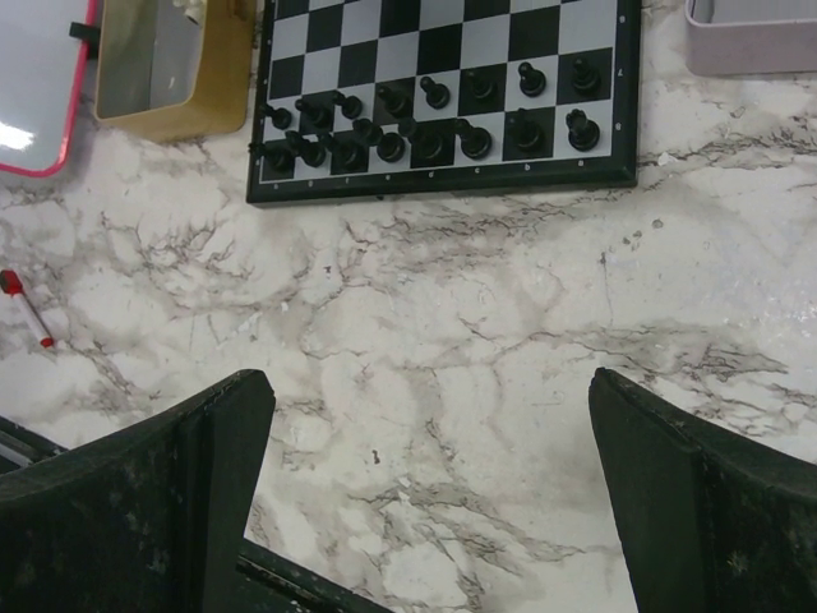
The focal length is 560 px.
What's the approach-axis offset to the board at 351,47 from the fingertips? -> 0.312 meters
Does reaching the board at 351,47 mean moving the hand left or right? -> left
